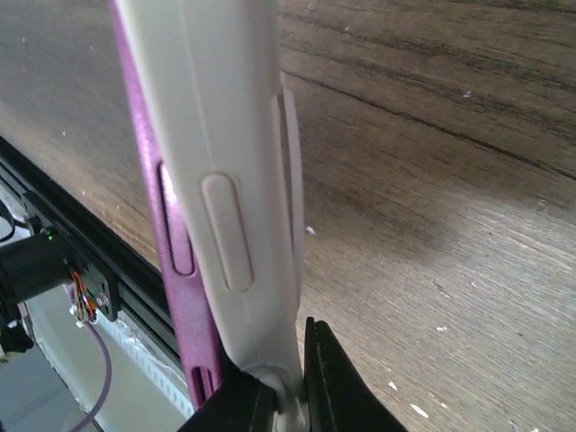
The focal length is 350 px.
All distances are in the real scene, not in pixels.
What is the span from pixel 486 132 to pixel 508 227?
3.2 centimetres

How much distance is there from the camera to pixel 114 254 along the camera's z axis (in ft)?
1.123

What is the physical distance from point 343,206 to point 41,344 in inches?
34.86

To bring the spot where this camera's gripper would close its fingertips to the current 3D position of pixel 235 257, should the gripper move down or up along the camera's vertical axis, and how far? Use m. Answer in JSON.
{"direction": "up", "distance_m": 0.029}

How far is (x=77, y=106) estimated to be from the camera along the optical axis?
273mm

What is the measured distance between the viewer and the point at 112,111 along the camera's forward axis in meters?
0.242

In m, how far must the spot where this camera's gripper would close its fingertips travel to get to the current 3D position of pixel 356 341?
0.090

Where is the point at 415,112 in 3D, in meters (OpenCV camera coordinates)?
(0.044, -0.035, 0.119)

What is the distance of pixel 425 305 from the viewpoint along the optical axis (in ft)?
0.468

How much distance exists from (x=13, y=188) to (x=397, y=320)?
546mm

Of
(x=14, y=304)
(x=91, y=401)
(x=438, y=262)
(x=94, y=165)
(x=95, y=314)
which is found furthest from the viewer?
(x=91, y=401)

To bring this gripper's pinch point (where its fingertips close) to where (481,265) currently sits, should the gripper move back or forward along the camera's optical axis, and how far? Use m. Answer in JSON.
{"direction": "forward", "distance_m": 0.028}

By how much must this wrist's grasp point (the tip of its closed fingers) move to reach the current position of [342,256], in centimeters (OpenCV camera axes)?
(2.4, -1.6, 6.6)

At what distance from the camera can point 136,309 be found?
0.341 m

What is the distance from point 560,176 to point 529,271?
32 mm

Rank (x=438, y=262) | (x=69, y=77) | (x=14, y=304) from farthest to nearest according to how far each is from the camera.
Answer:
(x=14, y=304) → (x=69, y=77) → (x=438, y=262)

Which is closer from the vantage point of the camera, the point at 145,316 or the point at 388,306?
the point at 388,306

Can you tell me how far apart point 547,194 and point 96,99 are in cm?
27.2

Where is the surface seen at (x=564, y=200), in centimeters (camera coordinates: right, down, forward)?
(8.1, -0.5, 10.2)

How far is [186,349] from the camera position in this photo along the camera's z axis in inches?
2.38

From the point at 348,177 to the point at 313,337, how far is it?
0.081 meters

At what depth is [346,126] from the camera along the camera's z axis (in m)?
0.137

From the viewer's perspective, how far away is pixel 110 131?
0.254 metres

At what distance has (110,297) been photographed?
1.149ft

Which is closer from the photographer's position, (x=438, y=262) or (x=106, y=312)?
(x=438, y=262)

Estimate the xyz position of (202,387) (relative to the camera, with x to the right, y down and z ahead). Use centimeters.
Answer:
(-1.6, 3.3, 6.7)
